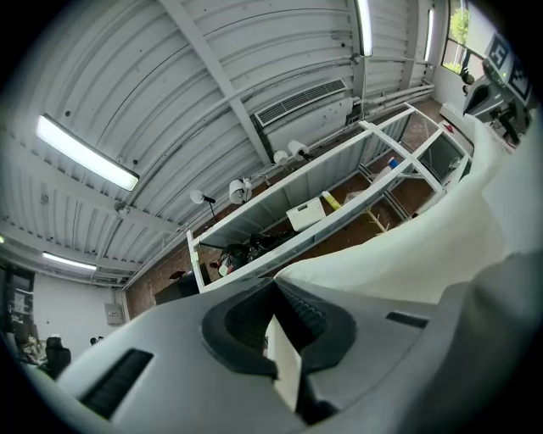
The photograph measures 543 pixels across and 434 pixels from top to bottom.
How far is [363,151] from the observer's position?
1084mm

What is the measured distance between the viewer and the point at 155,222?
1.632 metres

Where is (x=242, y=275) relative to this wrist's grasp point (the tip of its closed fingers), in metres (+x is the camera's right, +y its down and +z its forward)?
(-0.205, 0.338, 0.688)

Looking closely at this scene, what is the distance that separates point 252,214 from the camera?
44.06 inches

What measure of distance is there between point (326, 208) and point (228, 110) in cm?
156.0

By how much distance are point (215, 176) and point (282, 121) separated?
3.851 ft

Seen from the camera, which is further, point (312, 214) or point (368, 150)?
point (368, 150)

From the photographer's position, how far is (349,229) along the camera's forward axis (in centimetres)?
125.8

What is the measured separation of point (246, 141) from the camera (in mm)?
1548

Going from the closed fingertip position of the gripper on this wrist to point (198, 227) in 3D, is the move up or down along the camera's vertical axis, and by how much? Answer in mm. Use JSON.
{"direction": "down", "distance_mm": 131}

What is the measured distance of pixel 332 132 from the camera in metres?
1.593

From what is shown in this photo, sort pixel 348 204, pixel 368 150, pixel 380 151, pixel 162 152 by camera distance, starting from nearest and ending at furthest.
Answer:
pixel 348 204, pixel 162 152, pixel 368 150, pixel 380 151

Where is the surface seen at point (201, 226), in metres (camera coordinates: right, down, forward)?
(-1.148, 0.169, 1.938)

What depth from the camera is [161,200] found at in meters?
1.550

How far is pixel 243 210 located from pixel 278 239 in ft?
1.139

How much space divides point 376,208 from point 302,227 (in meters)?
1.077

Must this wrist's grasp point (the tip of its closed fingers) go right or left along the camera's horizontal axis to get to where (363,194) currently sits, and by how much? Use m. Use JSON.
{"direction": "right", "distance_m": 0.579}

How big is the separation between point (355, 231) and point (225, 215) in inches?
67.71

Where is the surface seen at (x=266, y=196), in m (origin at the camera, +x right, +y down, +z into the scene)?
(-0.037, -0.150, 0.940)

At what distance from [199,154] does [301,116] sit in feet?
4.302

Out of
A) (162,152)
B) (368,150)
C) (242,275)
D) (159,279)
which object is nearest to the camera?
(242,275)

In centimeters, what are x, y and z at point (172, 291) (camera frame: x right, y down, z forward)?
(-118.9, 90.0, 118.0)

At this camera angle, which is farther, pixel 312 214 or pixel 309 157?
pixel 309 157

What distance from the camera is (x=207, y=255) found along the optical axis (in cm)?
170.1

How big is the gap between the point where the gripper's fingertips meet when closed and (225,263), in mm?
958

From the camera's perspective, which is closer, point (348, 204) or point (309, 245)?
point (348, 204)

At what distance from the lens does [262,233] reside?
4.992ft
